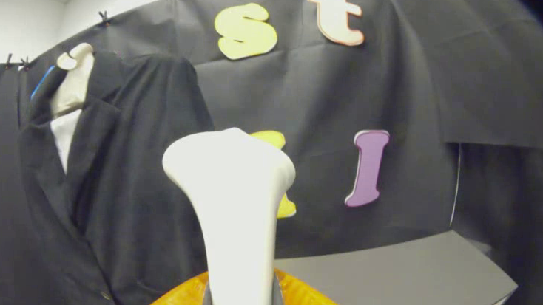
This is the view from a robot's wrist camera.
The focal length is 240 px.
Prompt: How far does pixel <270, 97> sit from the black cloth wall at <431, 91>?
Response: 22.0 inches

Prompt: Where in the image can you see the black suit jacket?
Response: <113, 202>

